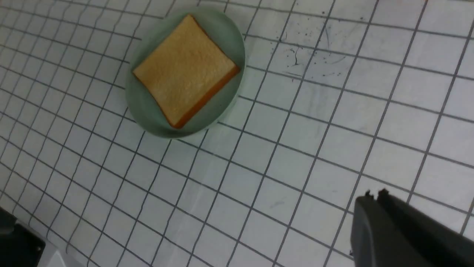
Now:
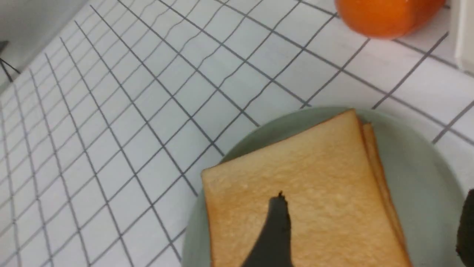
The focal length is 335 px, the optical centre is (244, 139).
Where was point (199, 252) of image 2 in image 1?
[139, 112]
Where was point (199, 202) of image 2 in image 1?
[129, 88]
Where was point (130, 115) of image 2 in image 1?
[61, 73]
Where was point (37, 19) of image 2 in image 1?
out of view
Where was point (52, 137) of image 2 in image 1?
[5, 115]
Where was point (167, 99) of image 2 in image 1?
[83, 51]
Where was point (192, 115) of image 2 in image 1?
[104, 52]
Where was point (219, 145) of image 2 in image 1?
[129, 60]
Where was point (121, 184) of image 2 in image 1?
[76, 112]
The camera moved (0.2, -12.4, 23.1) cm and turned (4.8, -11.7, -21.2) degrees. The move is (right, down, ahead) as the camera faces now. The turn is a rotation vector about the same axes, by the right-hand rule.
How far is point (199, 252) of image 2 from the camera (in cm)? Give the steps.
Match in image 1: (139, 112)
Lens distortion: small
With the camera's turn undone = (139, 112) rotated by (-4.8, 11.7, 21.2) degrees = (220, 118)
Shift in y = 118 - 252 = -134 px
Pixels from centre = 118 - 139 = -21 px
Depth = (focal length · move down - pixels from centre · move ahead) / shift = (335 · (-12.4) - (-21) · 23.1) / (-134) = (-4154 - (-485.1)) / (-134) = -3668.9 / (-134) = 27.4 cm
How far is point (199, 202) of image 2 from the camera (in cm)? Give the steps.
Match in image 1: (129, 88)
Lens distortion: small
With the camera's turn undone = (129, 88) rotated by (-4.8, 11.7, 21.2) degrees = (220, 94)
Shift in y = 94 - 202 = -108 px
Pixels from centre = 94 - 139 = -45 px
Depth = (focal length · move down - pixels from centre · move ahead) / shift = (335 · (-12.4) - (-45) · 23.1) / (-108) = (-4154 - (-1039.5)) / (-108) = -3114.5 / (-108) = 28.8 cm
